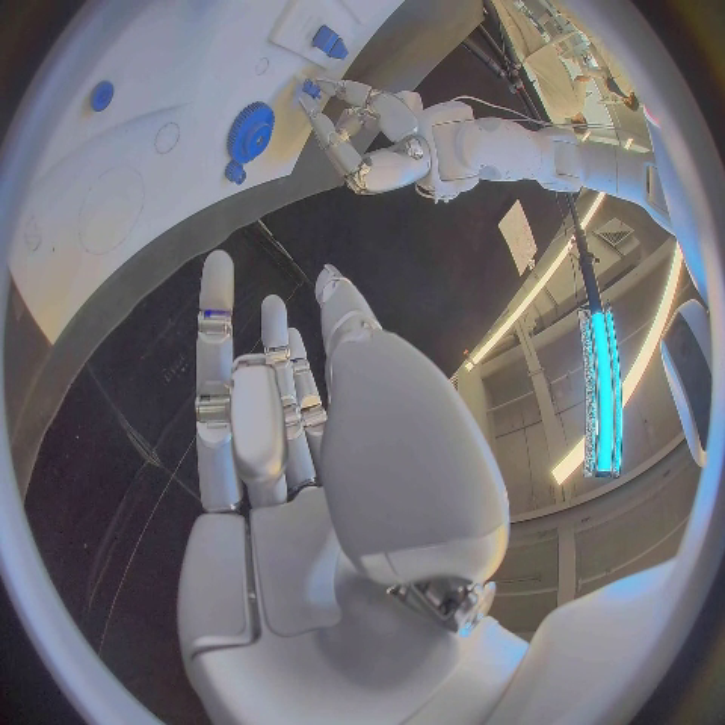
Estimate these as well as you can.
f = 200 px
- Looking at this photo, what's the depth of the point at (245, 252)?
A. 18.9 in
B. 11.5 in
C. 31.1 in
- C.
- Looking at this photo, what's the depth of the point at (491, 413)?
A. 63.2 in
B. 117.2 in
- B.
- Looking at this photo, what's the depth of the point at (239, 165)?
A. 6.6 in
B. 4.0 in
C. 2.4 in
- A.
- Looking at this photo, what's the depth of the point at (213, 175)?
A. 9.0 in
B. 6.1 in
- B.
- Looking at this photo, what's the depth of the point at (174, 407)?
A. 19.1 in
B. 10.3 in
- A.
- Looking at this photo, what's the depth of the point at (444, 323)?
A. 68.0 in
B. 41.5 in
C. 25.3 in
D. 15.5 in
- B.
